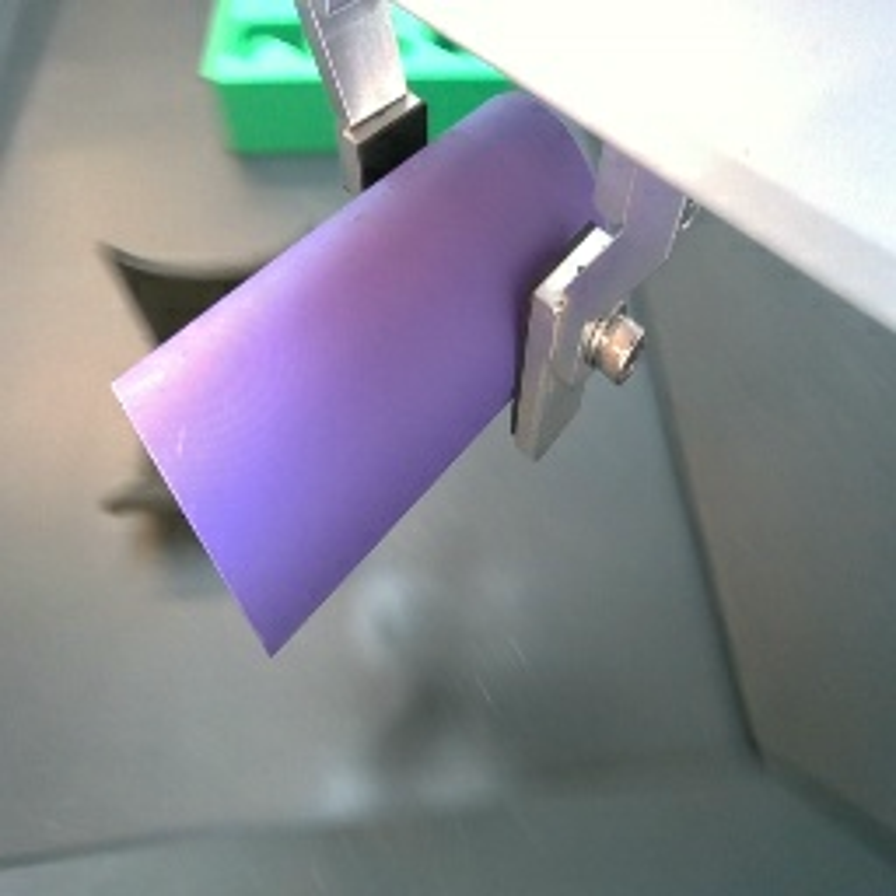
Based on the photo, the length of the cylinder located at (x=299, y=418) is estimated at 3.8in.
